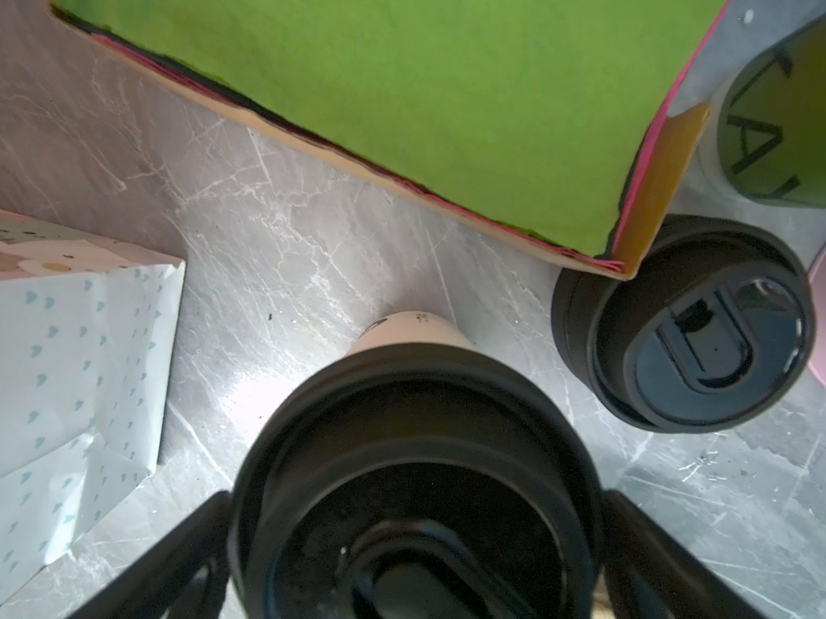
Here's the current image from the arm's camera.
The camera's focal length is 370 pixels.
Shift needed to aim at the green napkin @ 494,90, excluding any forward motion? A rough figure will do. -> 3 centimetres to the right, then 9 centimetres up
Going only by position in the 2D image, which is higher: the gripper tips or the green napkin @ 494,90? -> the green napkin @ 494,90
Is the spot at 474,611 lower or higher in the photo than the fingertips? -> lower
